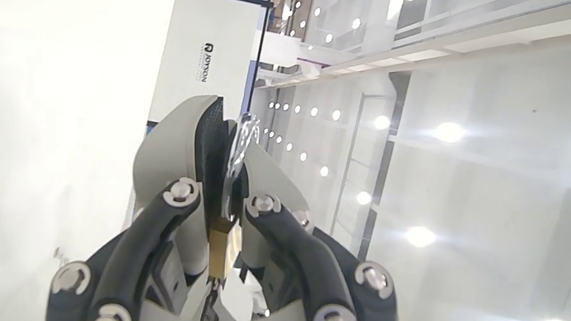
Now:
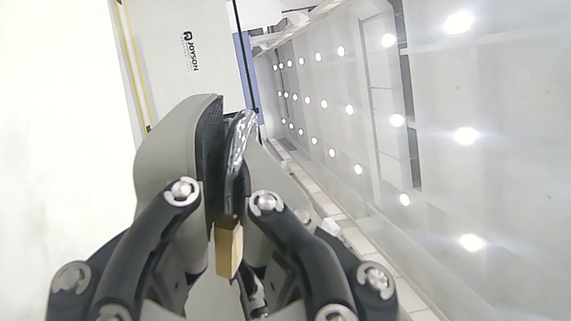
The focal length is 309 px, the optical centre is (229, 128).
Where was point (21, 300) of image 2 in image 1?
[23, 272]
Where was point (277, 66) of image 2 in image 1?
[273, 105]
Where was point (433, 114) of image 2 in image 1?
[398, 204]
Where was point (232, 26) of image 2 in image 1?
[252, 53]
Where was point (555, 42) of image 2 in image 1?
[528, 183]
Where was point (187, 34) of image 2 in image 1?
[208, 46]
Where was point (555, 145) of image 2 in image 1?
[497, 276]
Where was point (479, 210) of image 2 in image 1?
[408, 310]
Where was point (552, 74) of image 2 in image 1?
[515, 210]
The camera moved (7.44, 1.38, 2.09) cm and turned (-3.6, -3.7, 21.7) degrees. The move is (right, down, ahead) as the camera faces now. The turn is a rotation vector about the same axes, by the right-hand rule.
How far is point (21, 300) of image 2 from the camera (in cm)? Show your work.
Same point in image 1: (23, 272)
Lens distortion: too large to triangulate
Depth by eye ≈ 25.6 cm
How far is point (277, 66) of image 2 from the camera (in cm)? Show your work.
Same point in image 1: (273, 105)
Lens distortion: small
Corrected for the turn = (273, 105) rotated by (3.6, 3.7, -21.7) degrees = (278, 67)
Disparity in x = 278 - 277 = 1 px, too small to triangulate
Depth by eye ≈ 1009.0 cm
